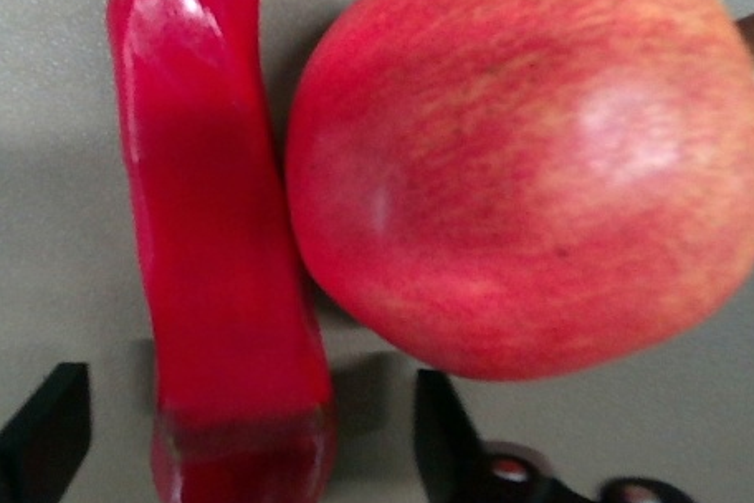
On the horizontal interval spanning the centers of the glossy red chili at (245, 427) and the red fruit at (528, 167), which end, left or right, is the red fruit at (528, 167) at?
Right.
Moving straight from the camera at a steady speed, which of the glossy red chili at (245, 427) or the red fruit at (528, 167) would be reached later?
The glossy red chili.
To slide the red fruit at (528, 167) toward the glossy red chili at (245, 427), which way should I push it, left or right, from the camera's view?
Left.
